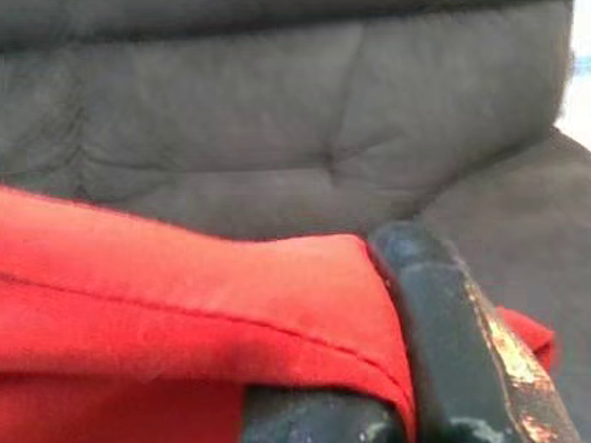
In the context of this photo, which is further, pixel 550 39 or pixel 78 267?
pixel 550 39

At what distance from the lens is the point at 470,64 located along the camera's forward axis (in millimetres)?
799

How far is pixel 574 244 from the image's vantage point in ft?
1.980

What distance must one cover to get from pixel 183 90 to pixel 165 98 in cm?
3.0

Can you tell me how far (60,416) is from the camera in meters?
0.073

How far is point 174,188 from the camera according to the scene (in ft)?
2.793

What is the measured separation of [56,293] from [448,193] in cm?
77.6

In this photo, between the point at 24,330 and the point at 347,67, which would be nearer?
the point at 24,330

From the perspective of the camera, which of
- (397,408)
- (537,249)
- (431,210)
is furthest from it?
(431,210)

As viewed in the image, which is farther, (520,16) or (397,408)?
(520,16)

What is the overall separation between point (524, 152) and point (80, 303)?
2.769 ft

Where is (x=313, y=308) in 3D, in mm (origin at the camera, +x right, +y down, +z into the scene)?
(2, 9, 61)

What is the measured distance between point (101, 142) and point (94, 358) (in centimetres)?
85.3

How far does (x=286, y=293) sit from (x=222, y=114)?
783 millimetres

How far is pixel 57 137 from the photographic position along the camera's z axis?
2.847 ft

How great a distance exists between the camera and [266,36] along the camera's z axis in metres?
0.812

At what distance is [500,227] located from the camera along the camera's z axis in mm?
679

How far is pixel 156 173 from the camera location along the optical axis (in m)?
0.852

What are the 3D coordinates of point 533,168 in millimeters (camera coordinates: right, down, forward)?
(316, -70, 785)

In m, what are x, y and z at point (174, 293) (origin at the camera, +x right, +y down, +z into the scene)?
(-0.013, 0.007, 0.060)

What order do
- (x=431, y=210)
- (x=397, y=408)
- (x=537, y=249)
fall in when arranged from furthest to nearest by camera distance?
1. (x=431, y=210)
2. (x=537, y=249)
3. (x=397, y=408)

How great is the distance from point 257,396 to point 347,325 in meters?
0.012

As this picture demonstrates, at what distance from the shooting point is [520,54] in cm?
80.7
